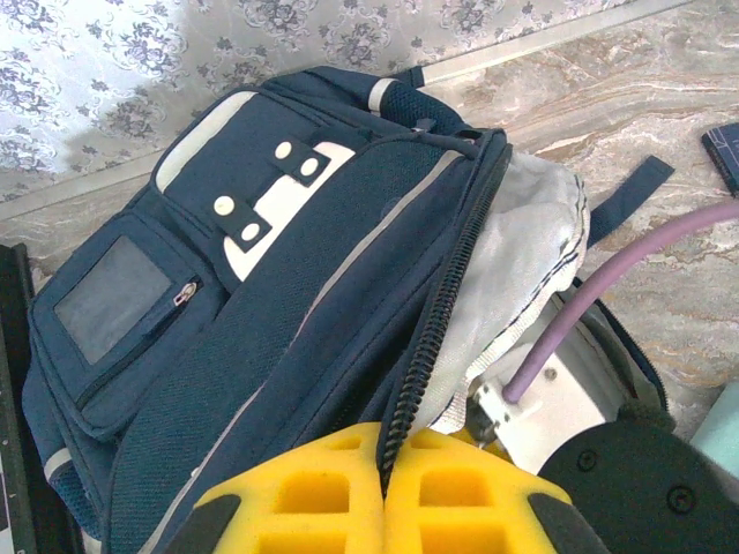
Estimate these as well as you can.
The estimated depth of the spot at pixel (601,30) from the camera is 0.457 meters.
The estimated depth of the spot at pixel (695,204) from the camera is 0.379 meters.
The estimated depth of the spot at pixel (202,53) from the camera is 0.397 meters.
The estimated depth of the spot at pixel (32,246) from the camera is 0.445 meters.
The estimated depth of the spot at pixel (650,224) from the camera is 0.379 meters.
The estimated depth of the spot at pixel (23,469) from the camera is 0.345 meters.
The direct distance between the spot at pixel (23,469) and the spot at pixel (650,224) works out to 0.541 meters.
From the lens, the spot at pixel (28,143) is about 0.427 meters away.
